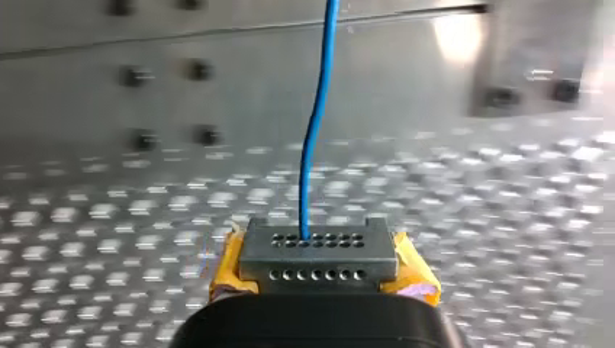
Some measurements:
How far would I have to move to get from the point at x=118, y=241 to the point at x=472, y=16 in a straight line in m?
0.204
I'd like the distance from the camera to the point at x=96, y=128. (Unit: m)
0.208
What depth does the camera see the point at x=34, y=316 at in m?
0.243
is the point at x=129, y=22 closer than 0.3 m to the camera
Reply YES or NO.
YES
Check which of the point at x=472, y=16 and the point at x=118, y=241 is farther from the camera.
point at x=118, y=241
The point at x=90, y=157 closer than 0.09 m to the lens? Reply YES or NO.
NO
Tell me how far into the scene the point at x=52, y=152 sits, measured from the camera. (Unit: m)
0.211
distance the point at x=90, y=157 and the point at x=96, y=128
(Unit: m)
0.015
